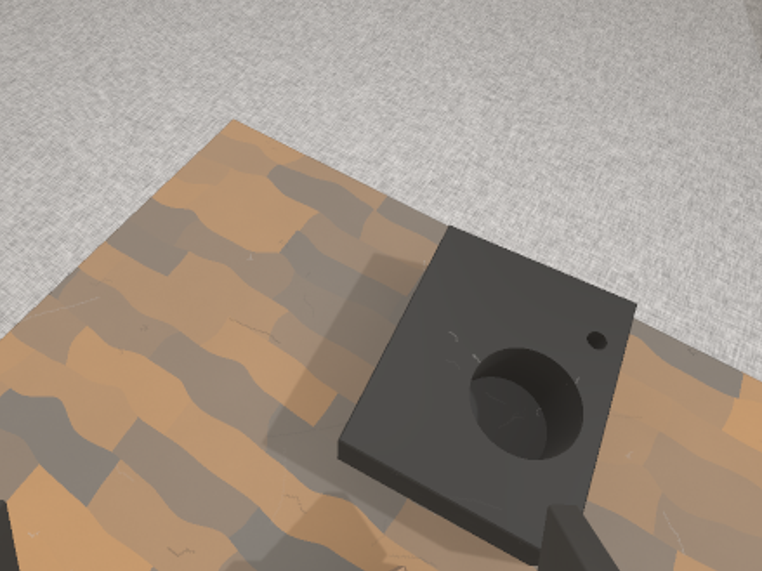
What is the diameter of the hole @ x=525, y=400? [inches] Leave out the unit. 1.2
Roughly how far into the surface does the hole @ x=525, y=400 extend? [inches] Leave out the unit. 1.0
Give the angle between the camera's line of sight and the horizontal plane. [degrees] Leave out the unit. 61
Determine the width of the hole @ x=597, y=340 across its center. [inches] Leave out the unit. 0.2
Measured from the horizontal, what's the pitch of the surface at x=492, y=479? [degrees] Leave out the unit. 0
